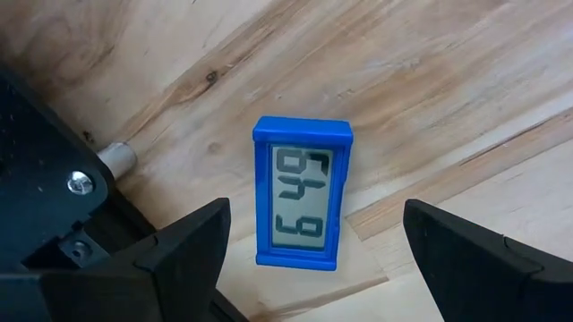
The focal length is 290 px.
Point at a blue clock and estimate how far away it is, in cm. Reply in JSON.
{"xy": [303, 146], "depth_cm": 10.2}
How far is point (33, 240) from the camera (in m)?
0.114
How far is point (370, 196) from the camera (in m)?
0.127
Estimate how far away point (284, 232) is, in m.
0.119
